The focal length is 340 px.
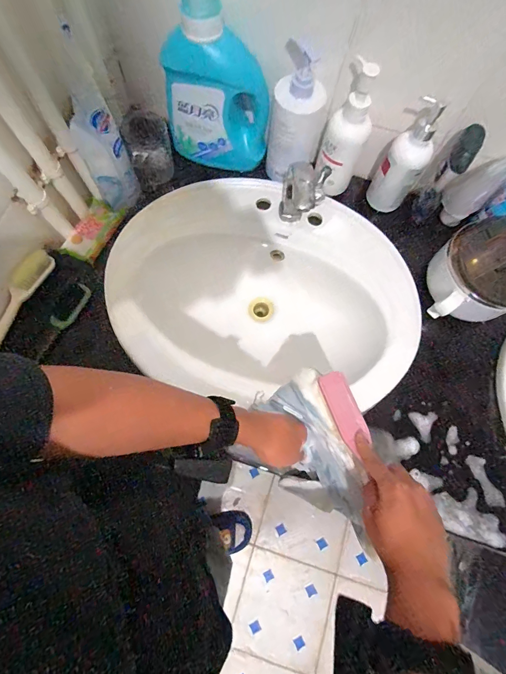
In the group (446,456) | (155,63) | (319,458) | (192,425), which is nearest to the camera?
(192,425)

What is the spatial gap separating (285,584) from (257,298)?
1007 mm

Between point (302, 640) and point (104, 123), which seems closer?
point (104, 123)

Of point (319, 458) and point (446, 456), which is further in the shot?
point (446, 456)

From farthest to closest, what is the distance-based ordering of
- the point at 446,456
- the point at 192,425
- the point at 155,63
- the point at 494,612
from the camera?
the point at 494,612, the point at 155,63, the point at 446,456, the point at 192,425

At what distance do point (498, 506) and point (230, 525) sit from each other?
87.2 cm

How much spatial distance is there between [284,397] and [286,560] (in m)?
0.947

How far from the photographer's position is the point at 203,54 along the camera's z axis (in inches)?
18.53

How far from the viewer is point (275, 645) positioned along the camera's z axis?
3.546 feet

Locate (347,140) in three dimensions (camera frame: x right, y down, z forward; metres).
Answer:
(0.152, -0.316, 0.546)

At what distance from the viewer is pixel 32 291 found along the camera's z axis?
1.856ft

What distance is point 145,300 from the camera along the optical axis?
65.8 centimetres

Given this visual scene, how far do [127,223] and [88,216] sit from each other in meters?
0.072

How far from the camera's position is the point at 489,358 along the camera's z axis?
1.910 feet

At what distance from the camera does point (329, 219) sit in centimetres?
63.3

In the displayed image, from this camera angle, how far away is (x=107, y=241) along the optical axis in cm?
60.6

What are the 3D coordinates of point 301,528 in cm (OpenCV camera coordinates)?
(16.9, 66.4, 118.1)

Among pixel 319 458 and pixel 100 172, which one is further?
pixel 100 172

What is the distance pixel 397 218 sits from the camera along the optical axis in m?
0.659

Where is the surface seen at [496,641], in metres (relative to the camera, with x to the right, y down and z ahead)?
(0.702, 0.879, 0.980)

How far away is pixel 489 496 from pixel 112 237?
0.754 metres

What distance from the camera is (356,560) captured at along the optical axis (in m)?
1.161

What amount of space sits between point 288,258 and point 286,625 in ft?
3.869
